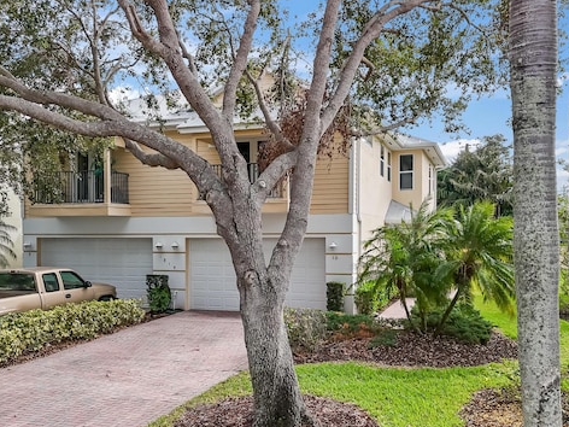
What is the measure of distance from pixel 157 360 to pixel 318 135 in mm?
6077

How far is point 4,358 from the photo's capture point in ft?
32.9

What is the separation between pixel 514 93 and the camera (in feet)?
11.4

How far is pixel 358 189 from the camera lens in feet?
49.5

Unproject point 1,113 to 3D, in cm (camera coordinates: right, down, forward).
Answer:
(-529, -185, 998)

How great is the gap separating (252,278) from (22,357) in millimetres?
7111

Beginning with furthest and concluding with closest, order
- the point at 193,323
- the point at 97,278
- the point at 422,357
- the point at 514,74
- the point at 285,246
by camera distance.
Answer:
the point at 97,278 > the point at 193,323 > the point at 422,357 > the point at 285,246 > the point at 514,74

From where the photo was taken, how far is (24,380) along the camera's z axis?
29.3 ft

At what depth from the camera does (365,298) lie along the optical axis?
47.6 feet

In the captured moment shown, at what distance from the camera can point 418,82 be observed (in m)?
9.69

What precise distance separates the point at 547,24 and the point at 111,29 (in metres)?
8.91

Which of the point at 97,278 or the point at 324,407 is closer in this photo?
the point at 324,407

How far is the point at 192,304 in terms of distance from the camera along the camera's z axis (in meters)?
16.7

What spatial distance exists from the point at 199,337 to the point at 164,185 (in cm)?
607

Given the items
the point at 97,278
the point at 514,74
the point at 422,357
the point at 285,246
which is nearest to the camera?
the point at 514,74

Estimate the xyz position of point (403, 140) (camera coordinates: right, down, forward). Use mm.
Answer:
(4863, -2968, 21723)

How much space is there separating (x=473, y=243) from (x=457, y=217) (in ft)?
4.67

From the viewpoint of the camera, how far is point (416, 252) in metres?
10.4

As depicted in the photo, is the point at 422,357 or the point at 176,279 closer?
the point at 422,357

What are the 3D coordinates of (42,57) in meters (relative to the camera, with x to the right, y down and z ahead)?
(-4.34, -2.79, 9.63)

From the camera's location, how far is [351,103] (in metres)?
9.50

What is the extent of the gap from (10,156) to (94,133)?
8.27 meters

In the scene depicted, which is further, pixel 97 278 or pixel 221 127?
pixel 97 278
